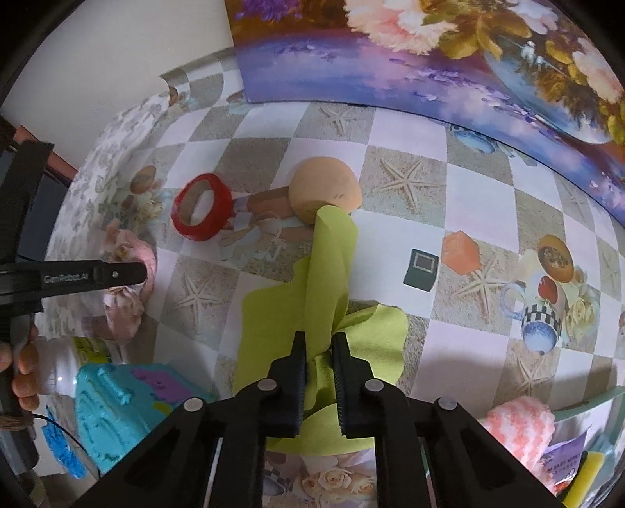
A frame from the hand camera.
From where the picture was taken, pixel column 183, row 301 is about 17.1 cm away.
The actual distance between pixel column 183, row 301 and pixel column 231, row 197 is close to 9.3 cm.
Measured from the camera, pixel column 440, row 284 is 14.1 cm away.
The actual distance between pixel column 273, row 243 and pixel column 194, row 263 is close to 6.9 cm.
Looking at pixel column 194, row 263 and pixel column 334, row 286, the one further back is pixel column 194, row 263.
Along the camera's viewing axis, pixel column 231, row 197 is 18.1 cm out.
